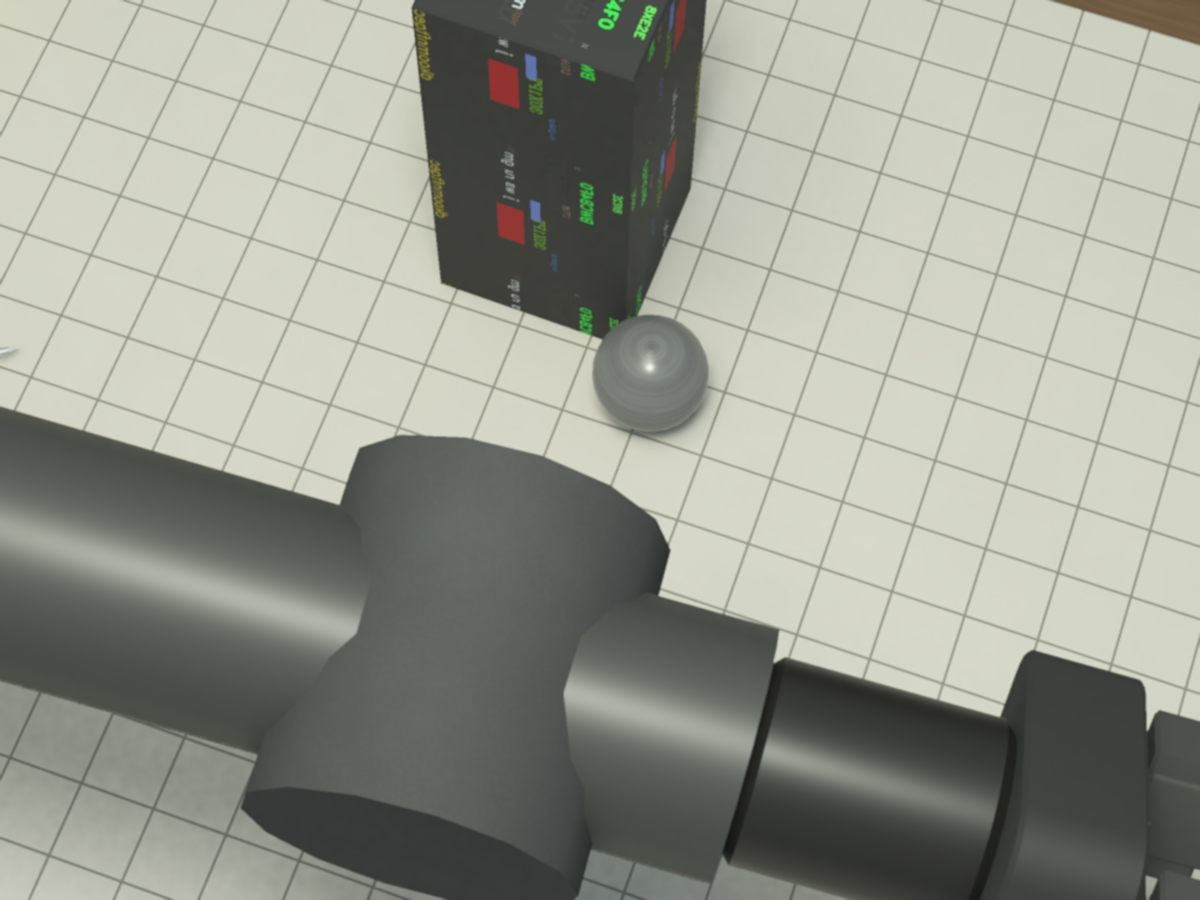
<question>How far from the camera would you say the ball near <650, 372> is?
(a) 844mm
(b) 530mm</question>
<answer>a</answer>
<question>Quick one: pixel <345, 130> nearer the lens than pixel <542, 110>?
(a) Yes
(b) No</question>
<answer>b</answer>
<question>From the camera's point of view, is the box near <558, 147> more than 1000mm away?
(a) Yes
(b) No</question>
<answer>b</answer>
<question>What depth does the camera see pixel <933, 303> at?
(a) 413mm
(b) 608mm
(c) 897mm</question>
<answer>c</answer>
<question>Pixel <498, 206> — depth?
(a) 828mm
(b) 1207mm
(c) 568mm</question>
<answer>a</answer>
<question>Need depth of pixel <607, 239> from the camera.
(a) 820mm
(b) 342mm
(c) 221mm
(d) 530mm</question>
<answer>a</answer>
